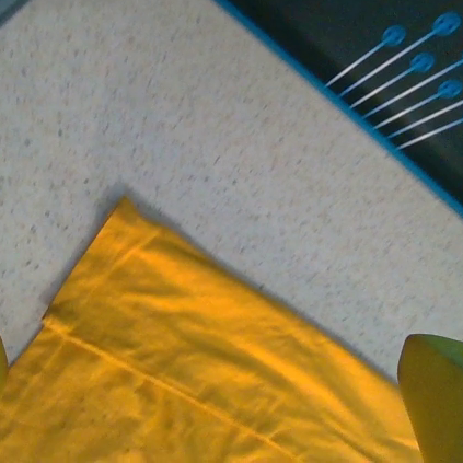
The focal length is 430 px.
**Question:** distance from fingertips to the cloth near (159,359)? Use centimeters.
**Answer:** Roughly 25.4 centimeters

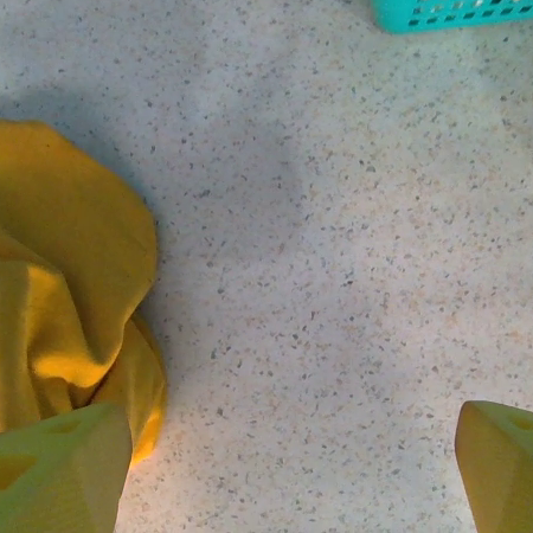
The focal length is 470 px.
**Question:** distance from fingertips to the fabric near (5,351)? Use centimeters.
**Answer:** Roughly 14.4 centimeters

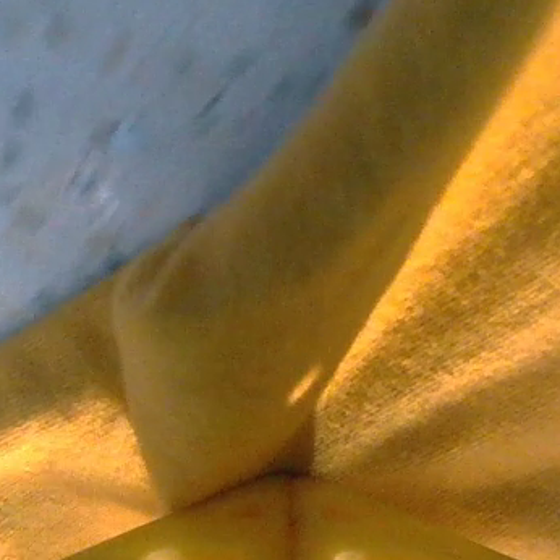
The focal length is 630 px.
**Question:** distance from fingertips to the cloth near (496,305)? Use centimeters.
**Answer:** Roughly 4.4 centimeters

